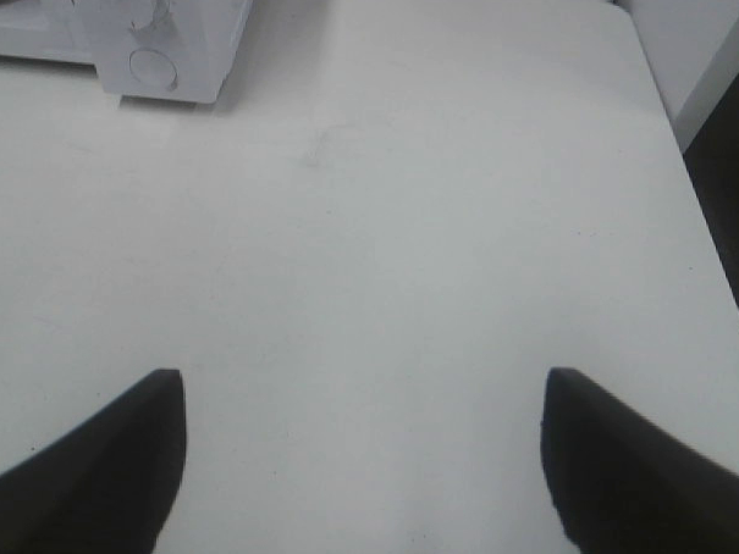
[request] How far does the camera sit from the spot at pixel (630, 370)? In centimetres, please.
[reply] Around 39.8 centimetres
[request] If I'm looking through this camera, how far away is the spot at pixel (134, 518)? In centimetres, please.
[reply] Around 9.6 centimetres
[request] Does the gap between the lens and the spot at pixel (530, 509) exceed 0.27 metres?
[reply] Yes
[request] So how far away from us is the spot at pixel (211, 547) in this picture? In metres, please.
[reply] Around 0.324 metres
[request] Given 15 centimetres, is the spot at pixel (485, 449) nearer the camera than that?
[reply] No
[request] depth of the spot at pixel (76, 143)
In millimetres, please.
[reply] Around 482 millimetres
